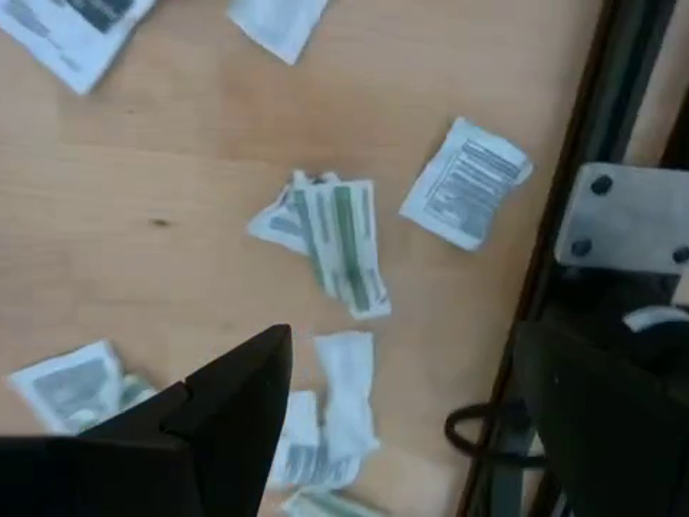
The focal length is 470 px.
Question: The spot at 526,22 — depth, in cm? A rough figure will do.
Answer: ~21 cm

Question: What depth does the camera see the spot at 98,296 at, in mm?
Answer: ~237 mm

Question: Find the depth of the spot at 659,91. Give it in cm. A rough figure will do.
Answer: ~22 cm

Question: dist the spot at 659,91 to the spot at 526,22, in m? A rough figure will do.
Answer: ~0.08 m

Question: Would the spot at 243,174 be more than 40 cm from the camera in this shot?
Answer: no

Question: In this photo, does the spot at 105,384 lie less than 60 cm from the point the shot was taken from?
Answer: yes

